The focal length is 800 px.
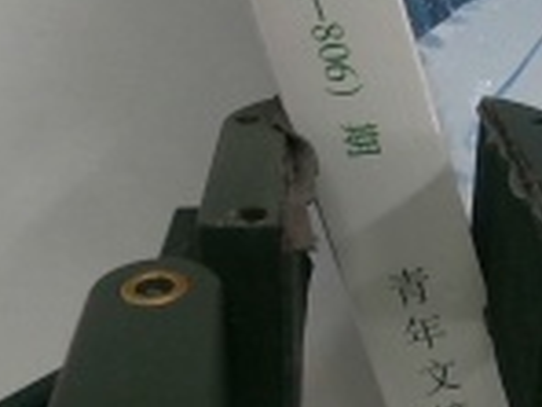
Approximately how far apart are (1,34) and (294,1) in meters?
0.119

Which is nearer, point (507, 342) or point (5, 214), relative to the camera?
point (507, 342)

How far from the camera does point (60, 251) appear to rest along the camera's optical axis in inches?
6.30

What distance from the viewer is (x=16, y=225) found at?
16.2cm

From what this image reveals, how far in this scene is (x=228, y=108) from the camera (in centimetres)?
19.0

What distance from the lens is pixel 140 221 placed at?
167 mm

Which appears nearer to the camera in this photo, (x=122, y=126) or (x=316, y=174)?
(x=316, y=174)

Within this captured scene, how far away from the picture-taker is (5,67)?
7.30 inches

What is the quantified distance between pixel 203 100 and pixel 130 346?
0.130 meters

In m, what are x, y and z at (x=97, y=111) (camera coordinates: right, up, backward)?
(-0.039, 0.021, -0.183)

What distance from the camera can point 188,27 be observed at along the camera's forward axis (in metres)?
0.204

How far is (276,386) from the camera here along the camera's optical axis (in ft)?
0.272

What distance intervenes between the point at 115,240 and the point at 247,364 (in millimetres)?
87

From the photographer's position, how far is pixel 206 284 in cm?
7.4

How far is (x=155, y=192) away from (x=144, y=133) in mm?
16

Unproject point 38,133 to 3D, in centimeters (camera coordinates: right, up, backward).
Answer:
(-5.0, 1.5, -17.6)

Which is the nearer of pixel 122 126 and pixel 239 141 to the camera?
pixel 239 141

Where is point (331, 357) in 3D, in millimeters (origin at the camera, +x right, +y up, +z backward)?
(12, -30, -156)

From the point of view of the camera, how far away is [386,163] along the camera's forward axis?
97 millimetres

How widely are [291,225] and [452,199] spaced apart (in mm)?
23

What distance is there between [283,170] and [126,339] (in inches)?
1.20
